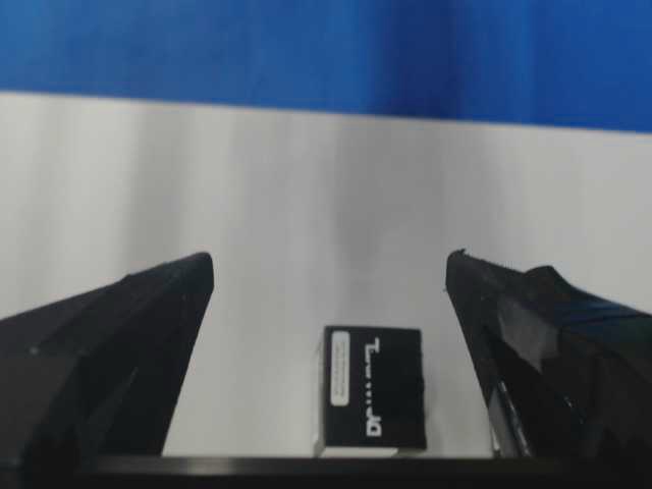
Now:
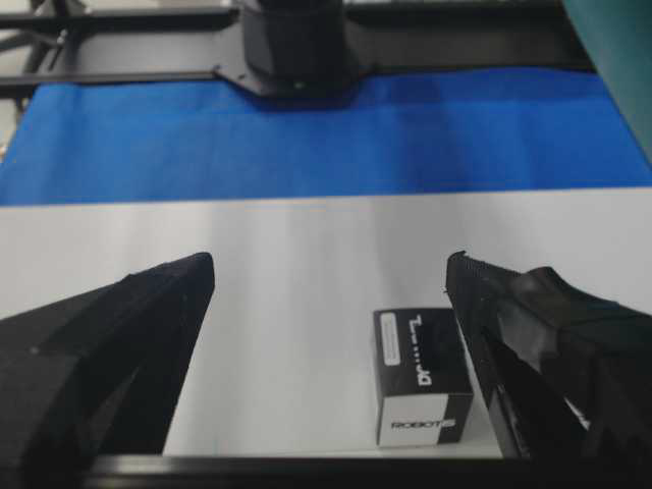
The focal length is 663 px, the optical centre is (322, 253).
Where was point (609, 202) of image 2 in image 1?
[616, 153]
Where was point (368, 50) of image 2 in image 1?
out of view
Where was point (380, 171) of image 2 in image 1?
[355, 46]
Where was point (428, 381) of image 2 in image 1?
[377, 431]
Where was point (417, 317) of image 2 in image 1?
[375, 341]
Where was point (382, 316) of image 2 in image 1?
[334, 334]
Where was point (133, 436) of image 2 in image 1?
on the gripper
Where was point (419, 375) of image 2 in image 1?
[368, 422]
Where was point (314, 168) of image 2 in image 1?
[276, 32]
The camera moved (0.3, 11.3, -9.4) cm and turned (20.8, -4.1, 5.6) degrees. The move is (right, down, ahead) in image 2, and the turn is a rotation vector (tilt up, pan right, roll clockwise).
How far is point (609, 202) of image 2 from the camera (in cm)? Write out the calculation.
Same point in image 1: (616, 153)
Lens distortion: small
Without the rotation = (616, 153) rotated by (-20.8, 4.1, -5.6) degrees = (677, 365)
Parallax in y = 365 - 202 = 163 px
Pixels from centre = 365 - 253 = 112 px
Depth = (focal length * move down - pixels from centre * move ahead) / parallax = (663 * 11.3 - 112 * (-9.4)) / 163 = (7491.9 - (-1052.8)) / 163 = 8544.7 / 163 = 52.4 cm
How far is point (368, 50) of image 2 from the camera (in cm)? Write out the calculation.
Same point in image 1: out of view, so can't triangulate
Depth by eye ≈ 81.1 cm
